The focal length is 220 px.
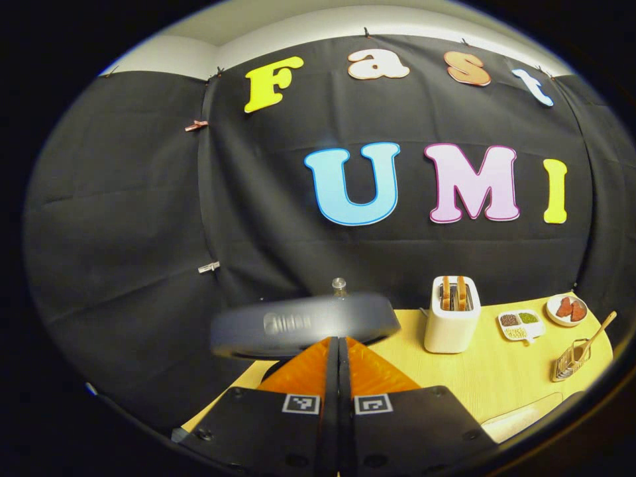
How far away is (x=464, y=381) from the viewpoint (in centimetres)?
28.9

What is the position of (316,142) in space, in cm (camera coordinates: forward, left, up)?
(71.0, 1.5, 39.6)

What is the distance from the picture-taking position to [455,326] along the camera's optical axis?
377mm

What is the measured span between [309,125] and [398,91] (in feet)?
1.20

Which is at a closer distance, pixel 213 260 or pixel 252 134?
pixel 252 134

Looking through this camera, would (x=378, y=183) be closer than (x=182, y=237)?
Yes

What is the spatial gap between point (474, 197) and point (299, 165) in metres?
0.64

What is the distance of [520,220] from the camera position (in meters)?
0.51

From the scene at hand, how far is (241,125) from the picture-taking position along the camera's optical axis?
2.580 feet

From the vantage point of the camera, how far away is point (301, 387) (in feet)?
0.26

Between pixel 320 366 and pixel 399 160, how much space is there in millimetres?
704

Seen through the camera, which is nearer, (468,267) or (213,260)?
(468,267)

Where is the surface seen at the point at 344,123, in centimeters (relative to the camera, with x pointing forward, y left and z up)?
(65.7, -8.0, 46.3)

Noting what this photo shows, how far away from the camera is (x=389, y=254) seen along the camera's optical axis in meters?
0.72

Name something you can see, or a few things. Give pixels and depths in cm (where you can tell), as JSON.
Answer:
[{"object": "wooden spoon", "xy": [597, 334]}, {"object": "chopstick holder", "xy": [570, 361]}, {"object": "raised rice cooker lid", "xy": [304, 324], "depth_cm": 15.5}]

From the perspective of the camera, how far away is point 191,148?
78.4 centimetres

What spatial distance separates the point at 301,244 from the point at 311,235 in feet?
0.18

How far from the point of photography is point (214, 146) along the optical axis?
0.83m
